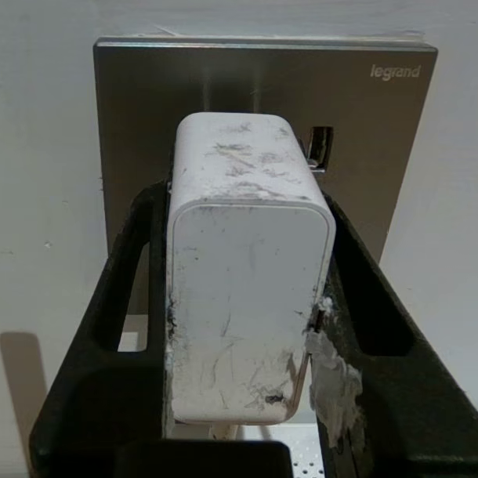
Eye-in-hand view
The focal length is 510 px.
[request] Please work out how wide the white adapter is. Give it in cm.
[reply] 3.0 cm
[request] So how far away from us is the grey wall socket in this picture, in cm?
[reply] 13.4 cm
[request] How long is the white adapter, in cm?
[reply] 7.0 cm
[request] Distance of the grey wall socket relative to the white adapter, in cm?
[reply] 6.2 cm
